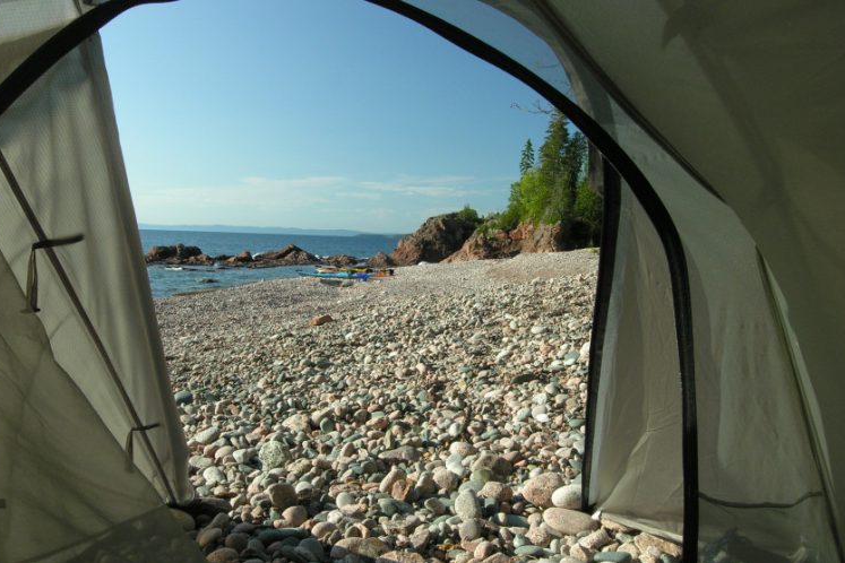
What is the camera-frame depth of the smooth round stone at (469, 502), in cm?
339.8
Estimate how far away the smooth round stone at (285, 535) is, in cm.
319.9
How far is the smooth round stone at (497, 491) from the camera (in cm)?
356.8
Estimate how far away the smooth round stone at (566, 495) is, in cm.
338.5
